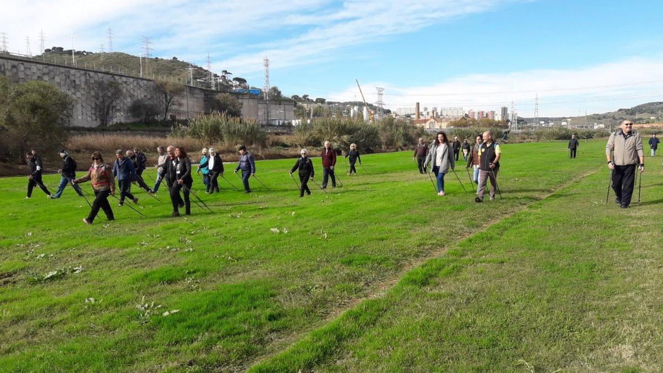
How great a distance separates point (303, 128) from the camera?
207 feet

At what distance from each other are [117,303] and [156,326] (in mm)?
1252

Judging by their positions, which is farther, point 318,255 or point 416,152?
point 416,152

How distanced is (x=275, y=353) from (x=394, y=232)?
5.85 meters

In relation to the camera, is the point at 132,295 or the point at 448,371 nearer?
the point at 448,371

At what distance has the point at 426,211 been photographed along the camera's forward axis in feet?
42.3

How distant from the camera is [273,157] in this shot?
178 ft

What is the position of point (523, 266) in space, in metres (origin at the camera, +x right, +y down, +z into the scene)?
(2.98, 1.24, 7.25)

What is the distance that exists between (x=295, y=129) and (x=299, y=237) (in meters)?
54.6

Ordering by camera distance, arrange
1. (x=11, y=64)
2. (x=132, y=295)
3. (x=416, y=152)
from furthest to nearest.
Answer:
(x=11, y=64) → (x=416, y=152) → (x=132, y=295)

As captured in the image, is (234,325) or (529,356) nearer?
(529,356)

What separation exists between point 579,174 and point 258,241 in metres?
19.7

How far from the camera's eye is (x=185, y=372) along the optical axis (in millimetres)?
4332

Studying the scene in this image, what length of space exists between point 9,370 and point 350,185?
18.1 metres

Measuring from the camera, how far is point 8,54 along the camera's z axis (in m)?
76.2

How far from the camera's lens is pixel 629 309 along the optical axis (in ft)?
17.7

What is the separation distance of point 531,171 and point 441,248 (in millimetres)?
18398

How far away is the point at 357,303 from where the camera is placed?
6117 millimetres

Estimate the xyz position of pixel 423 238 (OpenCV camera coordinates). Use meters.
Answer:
(1.88, 1.06, 9.56)

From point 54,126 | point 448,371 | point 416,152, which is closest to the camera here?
point 448,371

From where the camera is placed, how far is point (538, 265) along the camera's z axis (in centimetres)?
725

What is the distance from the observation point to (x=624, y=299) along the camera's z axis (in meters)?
5.70

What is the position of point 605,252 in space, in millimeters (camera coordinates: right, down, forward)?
(4642, 1115, 7934)
